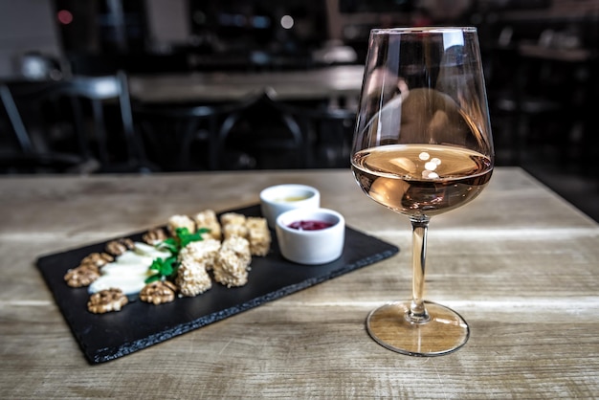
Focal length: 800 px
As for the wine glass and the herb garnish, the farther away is the herb garnish.
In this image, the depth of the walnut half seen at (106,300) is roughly 25 inches.
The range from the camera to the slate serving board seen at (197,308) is 25 inches.
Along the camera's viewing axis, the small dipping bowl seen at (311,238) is 27 inches out.
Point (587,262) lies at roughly 27 inches from the camera.
